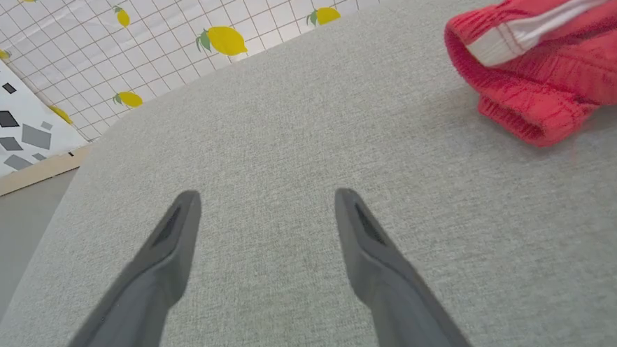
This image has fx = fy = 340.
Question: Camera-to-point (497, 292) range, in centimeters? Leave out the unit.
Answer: 14.7

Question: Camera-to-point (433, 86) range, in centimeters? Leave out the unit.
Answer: 23.4

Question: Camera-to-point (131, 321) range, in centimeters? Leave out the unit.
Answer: 6.0

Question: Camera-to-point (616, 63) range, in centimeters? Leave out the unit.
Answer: 15.3

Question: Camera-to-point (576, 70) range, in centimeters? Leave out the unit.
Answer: 16.2

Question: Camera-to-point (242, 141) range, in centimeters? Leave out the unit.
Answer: 26.5

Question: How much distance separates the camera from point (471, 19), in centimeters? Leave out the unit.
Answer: 16.5

